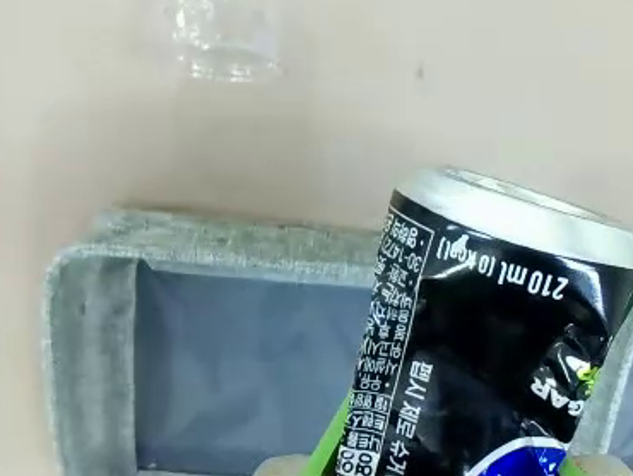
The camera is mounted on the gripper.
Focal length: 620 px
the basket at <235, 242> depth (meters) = 0.353
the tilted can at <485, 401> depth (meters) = 0.102
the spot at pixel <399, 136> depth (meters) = 0.399
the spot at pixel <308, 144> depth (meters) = 0.399
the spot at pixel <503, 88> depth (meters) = 0.394
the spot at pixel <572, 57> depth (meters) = 0.390
